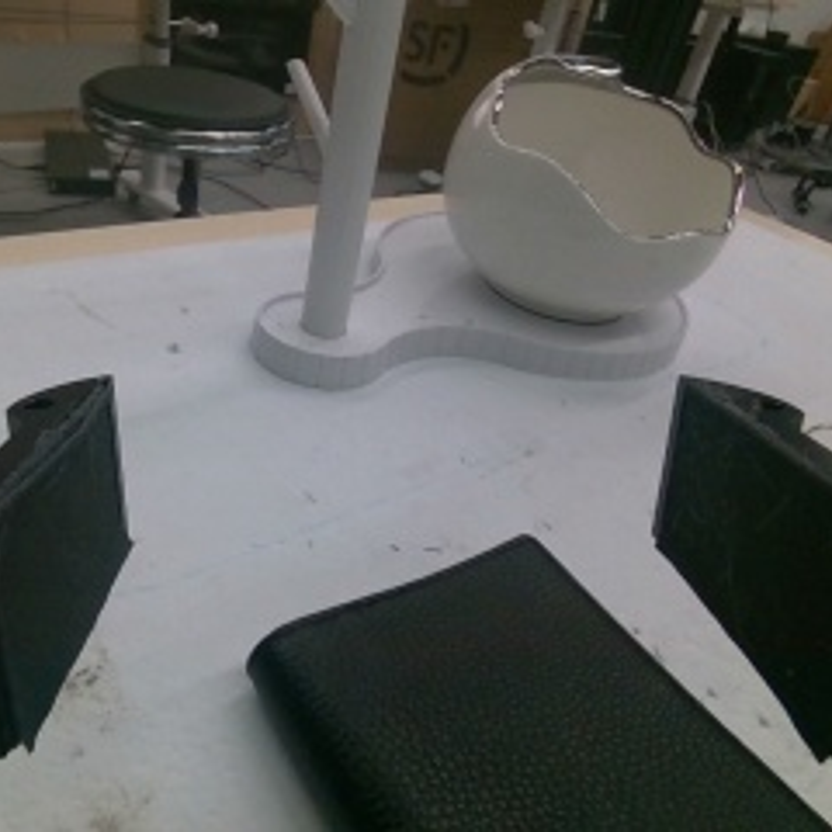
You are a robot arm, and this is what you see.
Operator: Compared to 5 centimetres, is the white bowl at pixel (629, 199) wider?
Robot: yes
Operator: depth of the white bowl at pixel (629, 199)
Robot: 38.0 centimetres
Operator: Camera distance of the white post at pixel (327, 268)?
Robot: 30.5 centimetres
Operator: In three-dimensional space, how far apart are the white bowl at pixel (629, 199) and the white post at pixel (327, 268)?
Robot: 17.8 centimetres
